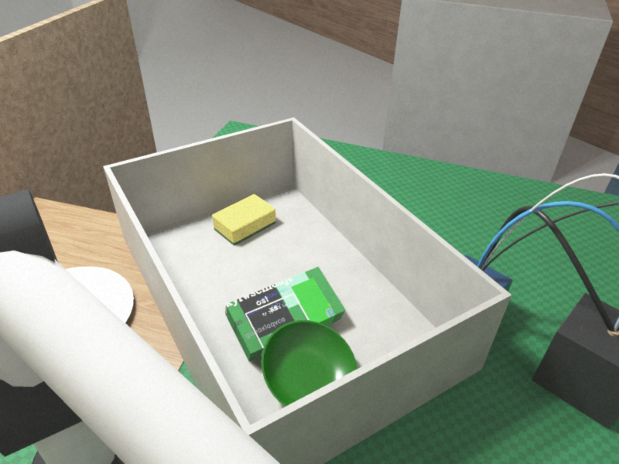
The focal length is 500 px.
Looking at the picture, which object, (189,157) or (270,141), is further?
(270,141)

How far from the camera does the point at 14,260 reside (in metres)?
0.44

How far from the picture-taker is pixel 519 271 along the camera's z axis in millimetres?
970

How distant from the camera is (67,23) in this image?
1.16 metres

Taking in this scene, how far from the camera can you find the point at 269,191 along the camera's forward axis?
1.15 meters

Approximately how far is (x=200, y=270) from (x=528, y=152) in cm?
213.7

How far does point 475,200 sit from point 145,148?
996 millimetres

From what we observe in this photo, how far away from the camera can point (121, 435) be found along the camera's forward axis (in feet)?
1.24

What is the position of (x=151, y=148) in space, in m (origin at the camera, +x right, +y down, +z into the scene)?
(-0.500, -0.265, 1.583)

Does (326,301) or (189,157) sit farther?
(189,157)

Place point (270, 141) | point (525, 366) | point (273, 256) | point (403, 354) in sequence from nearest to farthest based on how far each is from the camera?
point (403, 354), point (525, 366), point (273, 256), point (270, 141)

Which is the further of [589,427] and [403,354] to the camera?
[589,427]

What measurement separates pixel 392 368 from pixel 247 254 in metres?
0.45

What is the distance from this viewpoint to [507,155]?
2603 millimetres

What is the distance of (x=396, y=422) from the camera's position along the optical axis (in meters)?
0.72

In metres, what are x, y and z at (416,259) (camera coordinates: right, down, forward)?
(0.179, 0.046, 0.836)

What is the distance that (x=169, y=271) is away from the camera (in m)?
0.94

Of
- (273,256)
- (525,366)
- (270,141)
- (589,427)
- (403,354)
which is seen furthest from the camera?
(270,141)

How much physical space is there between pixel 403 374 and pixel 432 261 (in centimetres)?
22.0

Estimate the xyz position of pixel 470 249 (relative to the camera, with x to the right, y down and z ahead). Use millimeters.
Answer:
(328, 35, 1018)

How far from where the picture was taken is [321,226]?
105.6 cm

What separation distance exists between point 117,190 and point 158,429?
57.2 centimetres

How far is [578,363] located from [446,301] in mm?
200
